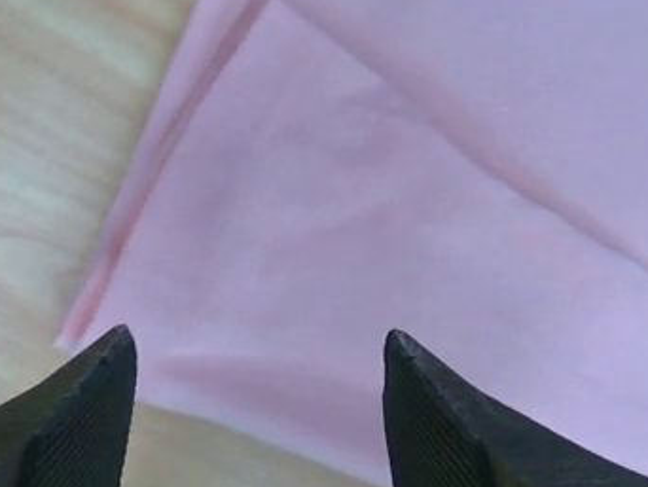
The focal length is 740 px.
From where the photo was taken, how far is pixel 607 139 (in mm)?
257

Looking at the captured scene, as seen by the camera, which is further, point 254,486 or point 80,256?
point 254,486

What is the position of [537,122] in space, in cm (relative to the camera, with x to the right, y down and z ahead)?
(7.0, -4.0, 25.1)

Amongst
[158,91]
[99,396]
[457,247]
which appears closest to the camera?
[99,396]

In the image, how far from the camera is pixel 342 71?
235mm

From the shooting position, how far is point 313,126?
237 mm

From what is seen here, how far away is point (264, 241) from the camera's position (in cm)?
24.0

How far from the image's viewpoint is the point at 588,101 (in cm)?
25.4

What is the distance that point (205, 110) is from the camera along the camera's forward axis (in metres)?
0.229

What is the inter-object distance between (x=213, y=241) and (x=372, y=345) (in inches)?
2.57

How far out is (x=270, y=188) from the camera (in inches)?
9.34

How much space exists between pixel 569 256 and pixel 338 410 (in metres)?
0.096

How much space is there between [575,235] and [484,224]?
3.4 cm

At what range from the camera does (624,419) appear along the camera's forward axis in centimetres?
27.8

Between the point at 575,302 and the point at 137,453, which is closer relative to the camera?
the point at 137,453

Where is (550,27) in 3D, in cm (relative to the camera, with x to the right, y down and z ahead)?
(7.3, -7.0, 24.7)

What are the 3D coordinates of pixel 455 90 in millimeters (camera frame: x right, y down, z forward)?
(42, -50, 244)

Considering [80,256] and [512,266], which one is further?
[512,266]

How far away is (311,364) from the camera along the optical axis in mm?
250

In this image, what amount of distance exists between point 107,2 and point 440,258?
0.134 m

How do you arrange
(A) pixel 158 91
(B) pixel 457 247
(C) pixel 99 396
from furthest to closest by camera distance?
(B) pixel 457 247
(A) pixel 158 91
(C) pixel 99 396

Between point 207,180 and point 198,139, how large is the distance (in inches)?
0.53

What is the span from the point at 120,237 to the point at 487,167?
12.2 cm
